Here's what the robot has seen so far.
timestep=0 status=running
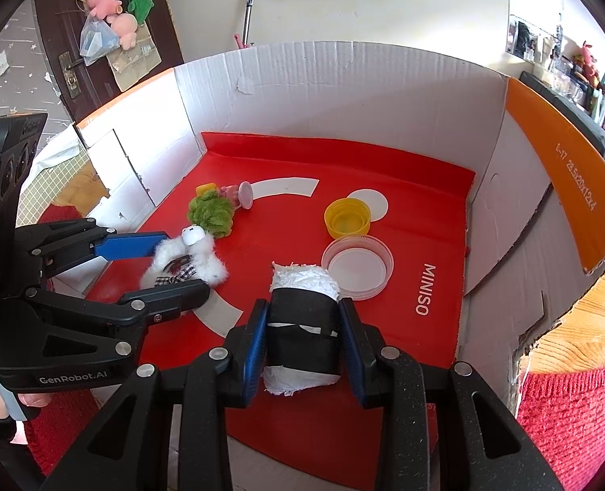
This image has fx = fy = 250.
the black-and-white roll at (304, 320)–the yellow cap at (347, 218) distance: 8.2 centimetres
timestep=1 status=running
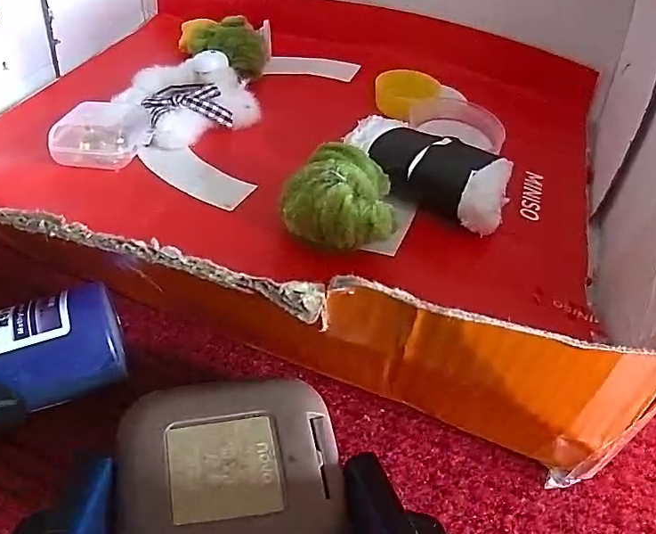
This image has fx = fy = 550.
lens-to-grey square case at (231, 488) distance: 9.9 centimetres
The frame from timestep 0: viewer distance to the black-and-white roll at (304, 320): 10.0 centimetres
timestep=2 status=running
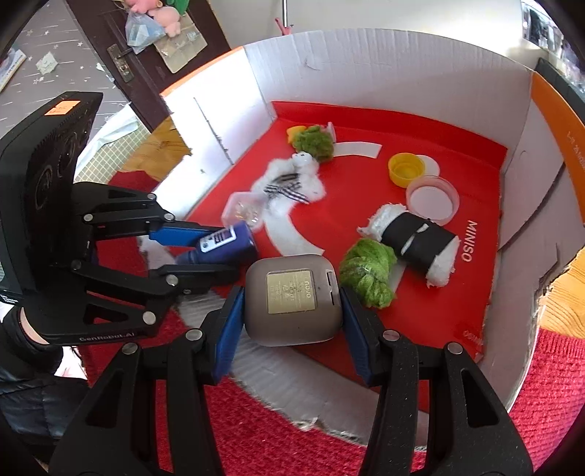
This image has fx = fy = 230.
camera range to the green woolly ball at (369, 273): 11.2 centimetres
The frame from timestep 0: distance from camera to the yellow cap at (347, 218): 15.9 centimetres
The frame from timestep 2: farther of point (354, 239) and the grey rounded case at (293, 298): point (354, 239)
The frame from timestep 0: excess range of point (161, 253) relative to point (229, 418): 5.5 centimetres
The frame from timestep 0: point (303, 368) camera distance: 8.8 centimetres
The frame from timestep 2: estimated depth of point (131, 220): 12.7 centimetres
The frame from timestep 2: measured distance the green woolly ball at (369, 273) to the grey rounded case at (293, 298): 4.2 centimetres
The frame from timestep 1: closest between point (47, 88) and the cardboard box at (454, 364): the cardboard box at (454, 364)
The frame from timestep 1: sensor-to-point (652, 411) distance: 10.0 centimetres
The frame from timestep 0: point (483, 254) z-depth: 11.6 centimetres
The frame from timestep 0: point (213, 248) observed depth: 15.5 centimetres
